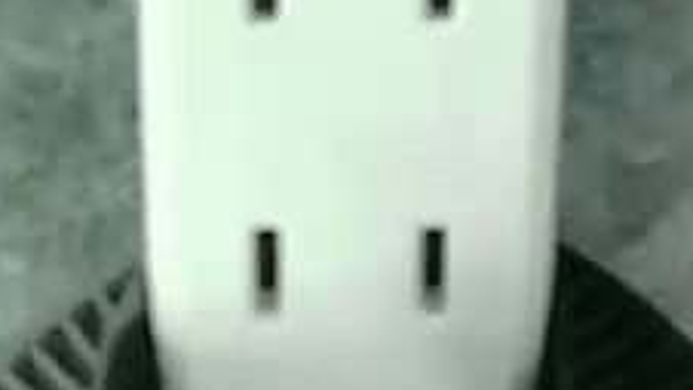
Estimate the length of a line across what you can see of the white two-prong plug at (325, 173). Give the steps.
Real span ~ 3.0 cm
Edge pixels: (145, 173), (556, 173)
Apparent span = 556 - 145 = 411 px
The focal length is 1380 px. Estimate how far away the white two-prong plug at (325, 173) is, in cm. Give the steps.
Depth = focal length * real span / apparent span = 1380 * 3.0 / 411 = 10.1 cm
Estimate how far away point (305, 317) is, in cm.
10.4
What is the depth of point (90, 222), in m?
0.124
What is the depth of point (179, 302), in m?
0.104
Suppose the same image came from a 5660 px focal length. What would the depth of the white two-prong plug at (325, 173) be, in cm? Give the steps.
Depth = focal length * real span / apparent span = 5660 * 3.0 / 411 = 41.3 cm
